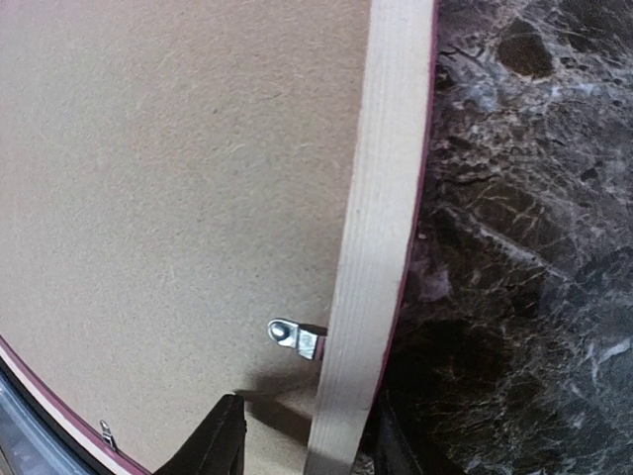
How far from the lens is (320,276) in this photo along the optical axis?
88mm

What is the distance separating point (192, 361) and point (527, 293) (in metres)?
0.107

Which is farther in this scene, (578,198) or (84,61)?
(84,61)

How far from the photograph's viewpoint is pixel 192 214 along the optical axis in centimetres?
9.9

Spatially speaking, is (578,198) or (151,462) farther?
(151,462)

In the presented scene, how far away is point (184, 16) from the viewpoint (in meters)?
0.092

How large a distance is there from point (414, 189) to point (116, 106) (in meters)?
0.109

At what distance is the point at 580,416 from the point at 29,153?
0.871 feet

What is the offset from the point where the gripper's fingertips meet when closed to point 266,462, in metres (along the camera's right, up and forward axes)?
(-0.015, -0.030, 0.011)

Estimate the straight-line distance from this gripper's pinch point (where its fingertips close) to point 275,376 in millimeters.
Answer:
15

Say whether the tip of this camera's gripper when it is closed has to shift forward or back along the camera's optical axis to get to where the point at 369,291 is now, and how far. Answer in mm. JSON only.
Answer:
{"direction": "back", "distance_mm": 18}

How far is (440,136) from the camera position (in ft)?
0.263

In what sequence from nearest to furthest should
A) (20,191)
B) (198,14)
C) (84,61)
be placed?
1. (198,14)
2. (84,61)
3. (20,191)

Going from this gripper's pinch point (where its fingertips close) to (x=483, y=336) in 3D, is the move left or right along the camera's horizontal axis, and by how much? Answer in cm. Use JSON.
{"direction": "right", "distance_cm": 4.8}

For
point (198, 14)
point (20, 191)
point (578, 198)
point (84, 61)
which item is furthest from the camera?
point (20, 191)

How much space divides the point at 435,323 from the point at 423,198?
3.4 centimetres

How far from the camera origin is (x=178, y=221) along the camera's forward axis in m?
0.101

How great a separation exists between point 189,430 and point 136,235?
80 millimetres

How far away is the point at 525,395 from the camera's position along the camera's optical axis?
0.078m

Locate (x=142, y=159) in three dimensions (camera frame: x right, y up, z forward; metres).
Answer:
(-0.056, 0.027, 0.104)

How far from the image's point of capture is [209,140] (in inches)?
3.69

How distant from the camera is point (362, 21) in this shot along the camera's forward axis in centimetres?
7.4

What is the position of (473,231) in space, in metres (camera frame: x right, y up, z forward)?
(0.043, 0.002, 0.080)

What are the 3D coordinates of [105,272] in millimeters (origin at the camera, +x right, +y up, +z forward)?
(-81, -14, 119)

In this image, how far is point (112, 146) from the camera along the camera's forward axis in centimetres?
10.9

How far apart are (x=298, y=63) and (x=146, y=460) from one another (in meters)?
0.185
